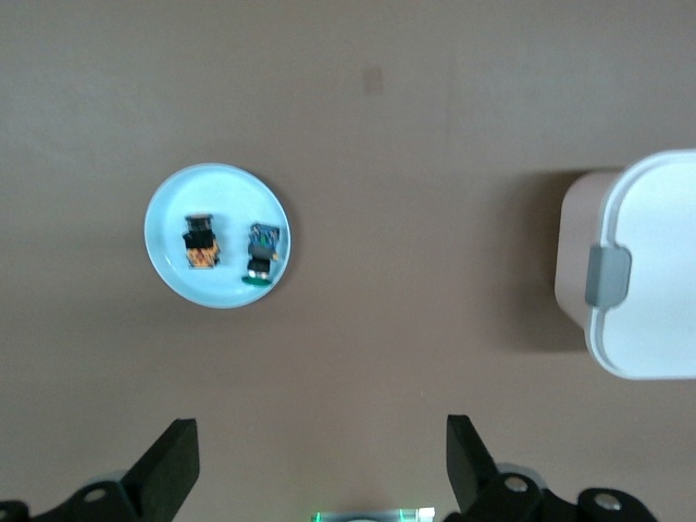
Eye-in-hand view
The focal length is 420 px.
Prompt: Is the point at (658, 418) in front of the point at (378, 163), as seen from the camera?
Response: No.

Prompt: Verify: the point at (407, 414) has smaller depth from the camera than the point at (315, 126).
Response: No.

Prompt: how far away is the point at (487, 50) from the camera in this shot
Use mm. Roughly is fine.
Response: 504 mm.

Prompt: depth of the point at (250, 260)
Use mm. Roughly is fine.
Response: 538 mm.

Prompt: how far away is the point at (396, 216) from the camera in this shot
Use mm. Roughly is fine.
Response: 552 mm.

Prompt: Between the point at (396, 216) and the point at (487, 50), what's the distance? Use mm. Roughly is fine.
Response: 227 mm.

